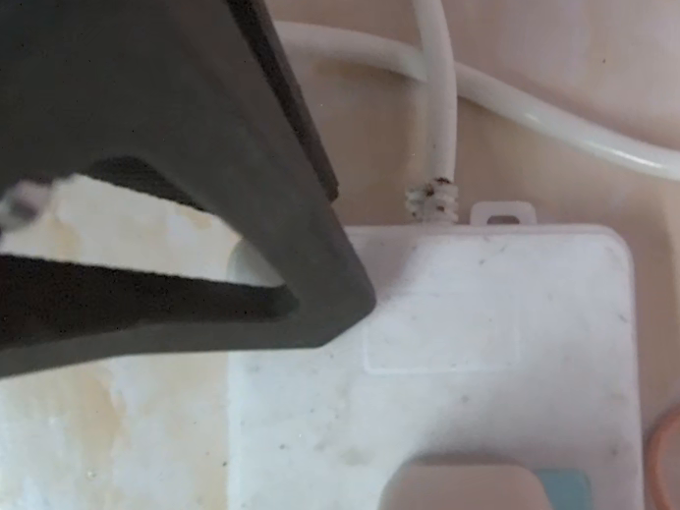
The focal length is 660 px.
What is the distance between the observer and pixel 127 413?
15.5 centimetres

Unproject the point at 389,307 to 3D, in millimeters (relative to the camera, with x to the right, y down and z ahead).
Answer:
(10, 9, 123)

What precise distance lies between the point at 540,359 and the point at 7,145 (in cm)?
9.2

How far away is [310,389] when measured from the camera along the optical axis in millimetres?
122

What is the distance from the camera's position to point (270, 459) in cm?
12.1

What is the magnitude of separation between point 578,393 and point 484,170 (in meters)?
0.06

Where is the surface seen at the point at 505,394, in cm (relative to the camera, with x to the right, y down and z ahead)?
(3.1, 2.4, 11.9)

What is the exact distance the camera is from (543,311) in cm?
12.0

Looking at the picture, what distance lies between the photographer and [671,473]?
142 mm

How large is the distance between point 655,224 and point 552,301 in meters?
0.05

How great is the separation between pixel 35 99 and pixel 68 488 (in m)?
0.12

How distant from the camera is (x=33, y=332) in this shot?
9.1 centimetres

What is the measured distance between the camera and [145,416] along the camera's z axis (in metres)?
0.15

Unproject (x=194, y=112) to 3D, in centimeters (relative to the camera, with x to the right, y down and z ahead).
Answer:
(-1.2, -1.2, 6.5)

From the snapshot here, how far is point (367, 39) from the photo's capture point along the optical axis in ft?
0.50

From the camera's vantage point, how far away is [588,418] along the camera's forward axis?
117mm
